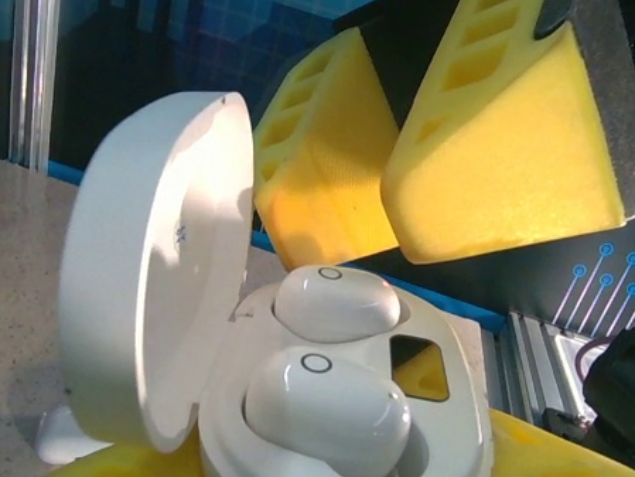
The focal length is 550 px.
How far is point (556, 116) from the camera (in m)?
0.082
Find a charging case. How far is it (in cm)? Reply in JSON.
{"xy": [160, 351], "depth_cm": 6.8}
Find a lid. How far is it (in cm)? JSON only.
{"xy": [142, 375], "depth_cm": 5.7}
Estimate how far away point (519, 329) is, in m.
0.714
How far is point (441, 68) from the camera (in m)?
0.096
